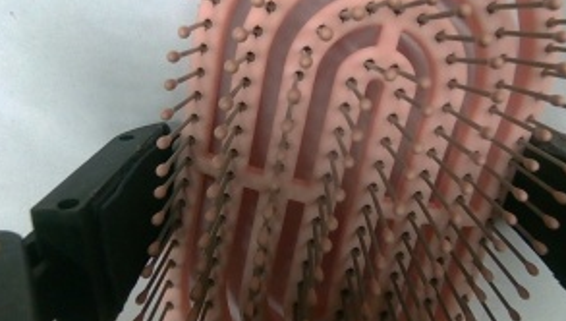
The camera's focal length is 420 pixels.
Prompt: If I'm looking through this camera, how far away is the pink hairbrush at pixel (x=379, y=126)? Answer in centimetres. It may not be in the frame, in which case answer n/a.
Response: 7 cm

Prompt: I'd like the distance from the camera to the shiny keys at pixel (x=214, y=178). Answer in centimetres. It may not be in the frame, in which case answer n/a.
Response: n/a

